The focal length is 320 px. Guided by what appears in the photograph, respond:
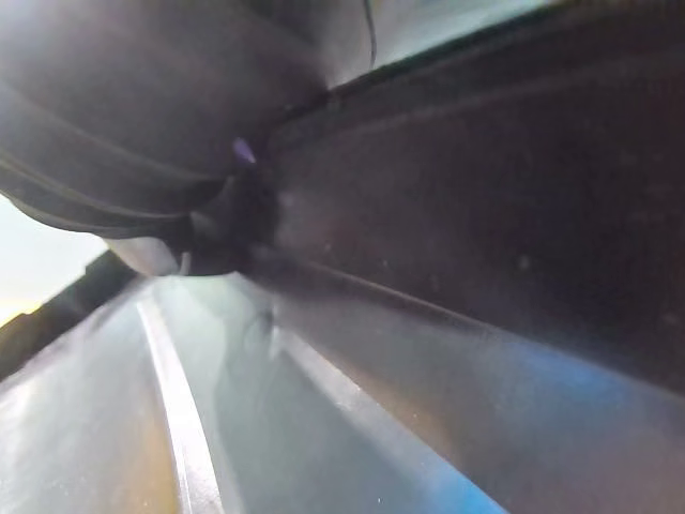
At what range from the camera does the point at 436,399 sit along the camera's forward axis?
0.049 meters

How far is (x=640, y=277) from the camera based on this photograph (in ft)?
0.111

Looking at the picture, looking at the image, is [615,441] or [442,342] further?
[442,342]

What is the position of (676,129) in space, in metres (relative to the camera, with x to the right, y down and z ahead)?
(0.034, -0.014, 0.031)

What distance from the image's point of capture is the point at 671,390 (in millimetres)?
31

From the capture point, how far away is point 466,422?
4.3cm

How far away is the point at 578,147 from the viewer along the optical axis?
0.061 m

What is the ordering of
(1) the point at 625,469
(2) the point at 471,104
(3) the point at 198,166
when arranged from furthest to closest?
(2) the point at 471,104 → (3) the point at 198,166 → (1) the point at 625,469

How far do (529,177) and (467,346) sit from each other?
40 mm

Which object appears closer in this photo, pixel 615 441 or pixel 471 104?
pixel 615 441

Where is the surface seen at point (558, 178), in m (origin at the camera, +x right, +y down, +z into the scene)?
(0.043, -0.018, 0.062)

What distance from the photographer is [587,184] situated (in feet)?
0.115

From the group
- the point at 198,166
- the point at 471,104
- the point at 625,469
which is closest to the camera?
the point at 625,469

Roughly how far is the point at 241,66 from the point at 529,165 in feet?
0.192

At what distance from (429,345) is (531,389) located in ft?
0.063

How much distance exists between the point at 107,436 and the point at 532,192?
0.101m

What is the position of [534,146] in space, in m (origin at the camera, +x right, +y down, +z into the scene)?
(0.041, -0.025, 0.066)

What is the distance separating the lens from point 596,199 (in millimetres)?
34

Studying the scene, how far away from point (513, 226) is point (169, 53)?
0.047m

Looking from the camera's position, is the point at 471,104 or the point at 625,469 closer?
the point at 625,469

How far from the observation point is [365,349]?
0.083m

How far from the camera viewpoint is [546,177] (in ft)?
0.212
